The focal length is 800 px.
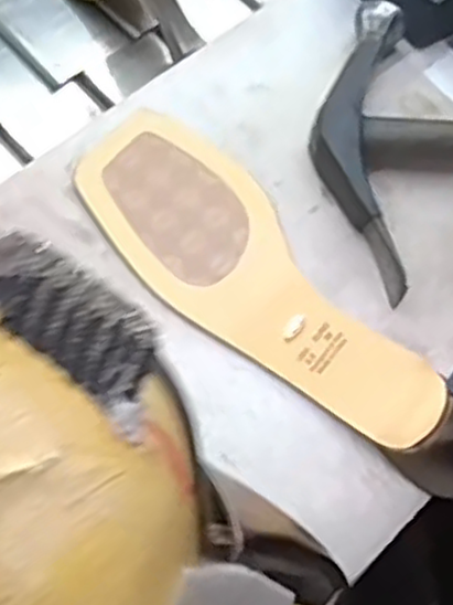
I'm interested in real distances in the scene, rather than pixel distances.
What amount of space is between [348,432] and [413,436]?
0.092 ft

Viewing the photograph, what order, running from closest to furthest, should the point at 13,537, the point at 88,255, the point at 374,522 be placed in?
the point at 13,537 → the point at 374,522 → the point at 88,255

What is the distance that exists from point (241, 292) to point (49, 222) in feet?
0.34

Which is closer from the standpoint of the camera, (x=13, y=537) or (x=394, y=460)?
(x=13, y=537)

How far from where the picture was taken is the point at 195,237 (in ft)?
1.28

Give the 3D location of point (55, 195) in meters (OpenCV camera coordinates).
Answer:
(-0.087, -0.054, 0.401)

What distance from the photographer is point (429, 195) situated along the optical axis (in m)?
0.41

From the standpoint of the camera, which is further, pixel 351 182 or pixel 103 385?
pixel 351 182

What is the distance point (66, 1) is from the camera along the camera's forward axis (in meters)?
0.54

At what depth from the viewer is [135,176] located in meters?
0.40

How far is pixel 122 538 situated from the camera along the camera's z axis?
0.16 meters

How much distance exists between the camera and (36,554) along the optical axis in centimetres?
14.8

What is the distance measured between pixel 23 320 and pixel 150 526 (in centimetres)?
5.0

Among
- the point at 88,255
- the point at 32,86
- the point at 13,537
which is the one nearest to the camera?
the point at 13,537

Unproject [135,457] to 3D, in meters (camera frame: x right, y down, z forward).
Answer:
(-0.018, 0.031, 0.157)

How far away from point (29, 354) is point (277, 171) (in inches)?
11.22

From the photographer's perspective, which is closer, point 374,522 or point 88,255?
point 374,522

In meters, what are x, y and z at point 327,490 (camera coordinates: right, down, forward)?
(0.044, 0.081, 0.346)

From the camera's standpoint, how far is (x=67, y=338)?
0.15 m

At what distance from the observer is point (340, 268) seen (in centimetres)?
39.1

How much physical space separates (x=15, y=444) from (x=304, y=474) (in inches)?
8.68

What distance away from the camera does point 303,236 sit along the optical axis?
0.40m
